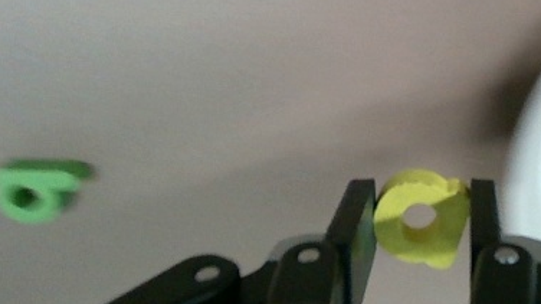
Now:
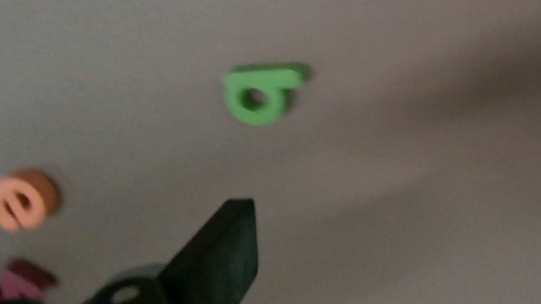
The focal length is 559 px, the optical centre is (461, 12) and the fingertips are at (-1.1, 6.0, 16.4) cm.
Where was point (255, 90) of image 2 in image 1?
[28, 189]
